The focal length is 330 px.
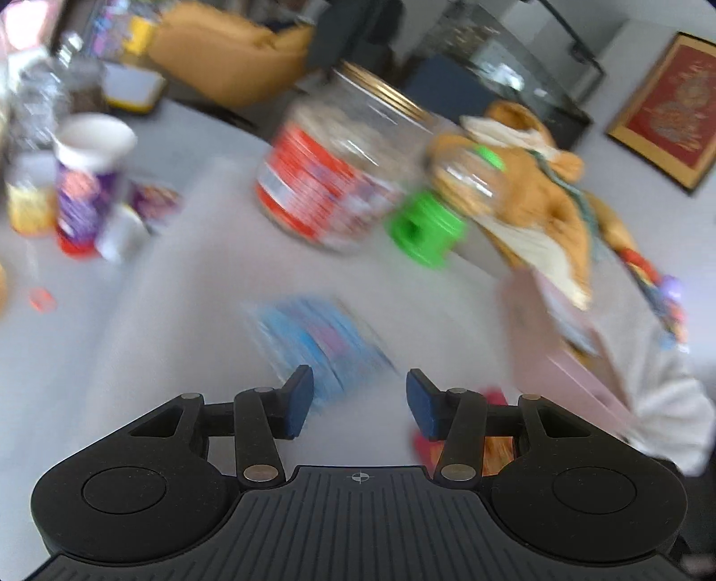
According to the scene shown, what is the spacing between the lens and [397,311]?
27.3 cm

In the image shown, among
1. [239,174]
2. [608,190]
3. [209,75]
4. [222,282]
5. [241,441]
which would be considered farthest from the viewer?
[608,190]

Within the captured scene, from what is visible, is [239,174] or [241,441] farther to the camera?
[239,174]

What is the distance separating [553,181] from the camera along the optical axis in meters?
1.04

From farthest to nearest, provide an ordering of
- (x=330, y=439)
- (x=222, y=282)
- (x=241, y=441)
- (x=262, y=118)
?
(x=262, y=118) > (x=222, y=282) > (x=330, y=439) > (x=241, y=441)

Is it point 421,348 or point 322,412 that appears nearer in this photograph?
point 322,412

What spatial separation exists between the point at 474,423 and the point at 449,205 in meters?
0.30

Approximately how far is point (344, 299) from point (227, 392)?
12.1 cm

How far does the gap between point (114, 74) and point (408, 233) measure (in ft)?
2.27

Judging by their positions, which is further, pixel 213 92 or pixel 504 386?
pixel 213 92

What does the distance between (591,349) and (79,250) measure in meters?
0.68

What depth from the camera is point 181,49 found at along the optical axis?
88.9 cm

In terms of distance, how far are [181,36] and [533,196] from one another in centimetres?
140.0

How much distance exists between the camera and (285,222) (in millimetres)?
251

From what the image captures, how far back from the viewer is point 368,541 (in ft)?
0.14

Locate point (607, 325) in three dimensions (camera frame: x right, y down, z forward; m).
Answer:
(0.853, 0.104, 0.923)

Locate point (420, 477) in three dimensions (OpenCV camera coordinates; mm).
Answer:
(12, 37, 60)

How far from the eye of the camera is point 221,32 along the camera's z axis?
878 millimetres

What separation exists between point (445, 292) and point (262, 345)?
8.95 inches

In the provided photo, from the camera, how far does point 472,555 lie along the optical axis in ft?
0.13

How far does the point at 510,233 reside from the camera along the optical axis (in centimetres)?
91.0

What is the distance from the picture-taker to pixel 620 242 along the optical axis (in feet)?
3.30

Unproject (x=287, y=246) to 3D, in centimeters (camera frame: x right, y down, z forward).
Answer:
(-5.5, -3.7, 24.9)
